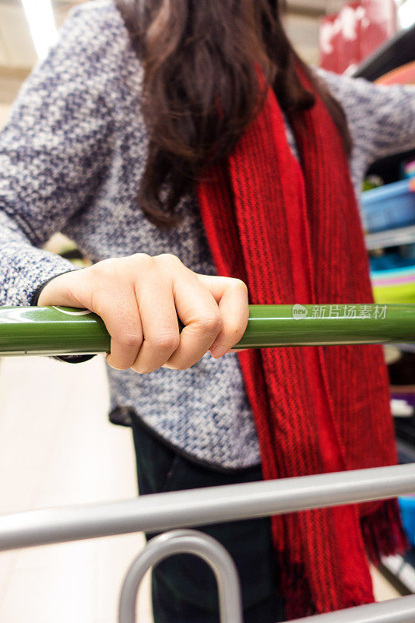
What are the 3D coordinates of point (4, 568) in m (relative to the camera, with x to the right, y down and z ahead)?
(-0.76, 0.96, 1.39)

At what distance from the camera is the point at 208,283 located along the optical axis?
1.02ft

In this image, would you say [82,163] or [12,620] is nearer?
[82,163]

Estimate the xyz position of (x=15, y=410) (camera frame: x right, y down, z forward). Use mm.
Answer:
(-1389, 717, 2703)

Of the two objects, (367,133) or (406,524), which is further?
(406,524)

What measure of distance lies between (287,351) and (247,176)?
248 mm

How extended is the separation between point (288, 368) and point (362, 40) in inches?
63.4

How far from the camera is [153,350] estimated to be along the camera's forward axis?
268mm

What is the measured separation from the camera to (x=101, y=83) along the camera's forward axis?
0.49m

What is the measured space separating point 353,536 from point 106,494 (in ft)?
4.68

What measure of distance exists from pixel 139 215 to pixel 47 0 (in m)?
3.95

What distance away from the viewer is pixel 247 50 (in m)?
0.53

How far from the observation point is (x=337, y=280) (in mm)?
626

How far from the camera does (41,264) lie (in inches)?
12.9

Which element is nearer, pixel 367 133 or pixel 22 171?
pixel 22 171

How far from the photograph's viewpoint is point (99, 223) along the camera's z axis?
54cm

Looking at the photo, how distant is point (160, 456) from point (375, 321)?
14.1 inches

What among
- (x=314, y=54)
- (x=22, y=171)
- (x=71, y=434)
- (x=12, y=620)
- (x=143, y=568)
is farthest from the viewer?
(x=314, y=54)

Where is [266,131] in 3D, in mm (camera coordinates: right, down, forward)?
(87, -266, 553)

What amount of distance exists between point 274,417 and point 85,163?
430mm

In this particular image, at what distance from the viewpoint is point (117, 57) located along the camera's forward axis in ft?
1.64

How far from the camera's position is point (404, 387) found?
147 cm

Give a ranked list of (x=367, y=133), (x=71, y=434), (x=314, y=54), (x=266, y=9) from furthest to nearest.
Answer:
(x=314, y=54)
(x=71, y=434)
(x=367, y=133)
(x=266, y=9)
